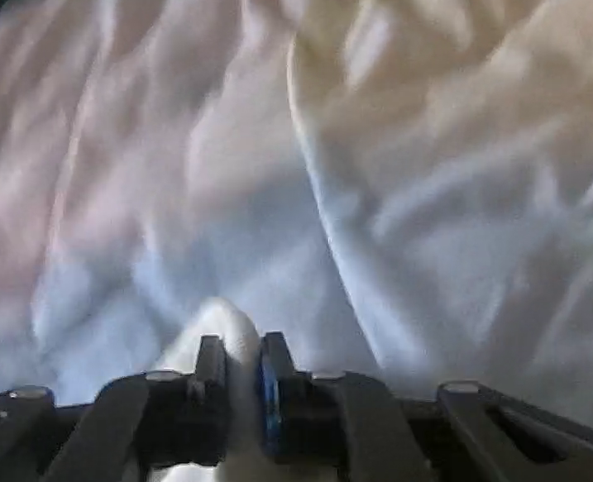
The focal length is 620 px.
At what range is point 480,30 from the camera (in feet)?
0.88

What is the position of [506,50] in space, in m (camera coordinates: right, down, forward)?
(0.095, -0.083, 0.252)

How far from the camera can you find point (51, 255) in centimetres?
26.9

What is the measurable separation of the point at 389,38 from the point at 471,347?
0.551ft

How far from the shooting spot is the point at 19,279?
265 millimetres

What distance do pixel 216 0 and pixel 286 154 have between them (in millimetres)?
158

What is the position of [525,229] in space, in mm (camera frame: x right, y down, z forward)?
(76, -3, 192)

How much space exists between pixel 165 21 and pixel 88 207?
0.481ft

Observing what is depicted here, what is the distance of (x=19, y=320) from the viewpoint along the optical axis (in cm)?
24.6

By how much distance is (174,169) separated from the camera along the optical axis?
0.906ft

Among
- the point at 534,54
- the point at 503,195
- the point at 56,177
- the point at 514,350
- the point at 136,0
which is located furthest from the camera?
the point at 136,0

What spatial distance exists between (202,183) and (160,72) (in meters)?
0.10

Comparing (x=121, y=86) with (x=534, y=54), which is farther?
(x=121, y=86)

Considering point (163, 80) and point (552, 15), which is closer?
point (552, 15)

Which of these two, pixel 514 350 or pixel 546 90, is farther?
pixel 546 90

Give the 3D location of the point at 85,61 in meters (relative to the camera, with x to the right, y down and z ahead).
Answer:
(-0.135, -0.116, 0.366)

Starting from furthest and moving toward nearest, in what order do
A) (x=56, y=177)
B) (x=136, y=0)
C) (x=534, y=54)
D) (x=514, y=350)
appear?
(x=136, y=0) > (x=56, y=177) > (x=534, y=54) > (x=514, y=350)

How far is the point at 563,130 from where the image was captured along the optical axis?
0.21 metres

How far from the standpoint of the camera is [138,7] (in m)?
0.39

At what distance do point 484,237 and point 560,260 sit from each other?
27mm

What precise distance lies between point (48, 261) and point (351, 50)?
0.17 meters

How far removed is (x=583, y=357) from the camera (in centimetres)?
16.0

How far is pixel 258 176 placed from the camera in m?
0.25
